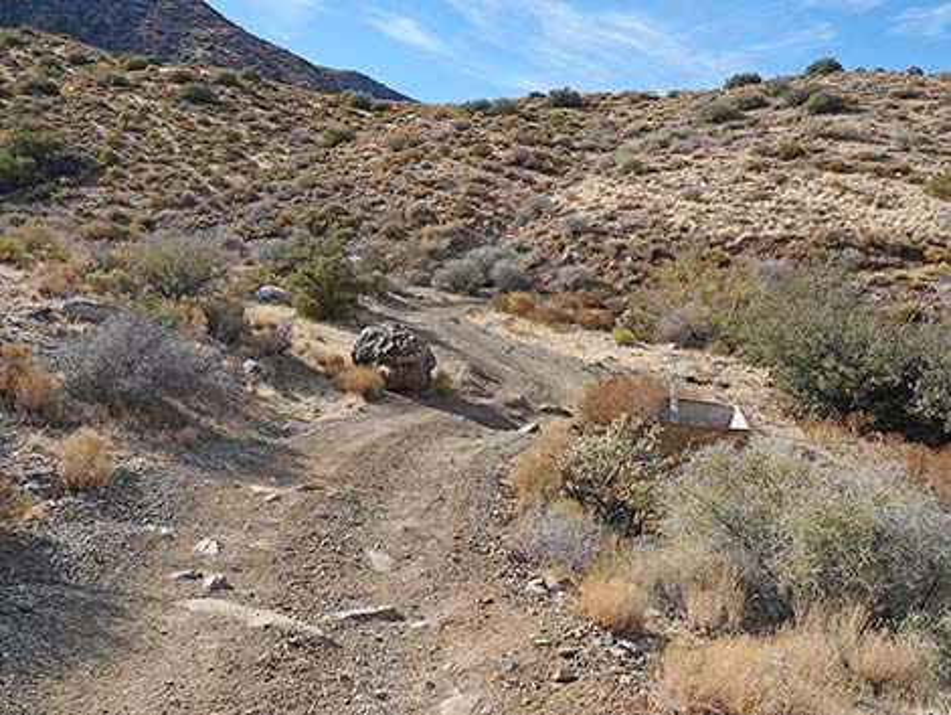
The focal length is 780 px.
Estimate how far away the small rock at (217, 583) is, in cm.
550.4
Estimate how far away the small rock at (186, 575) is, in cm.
560.5
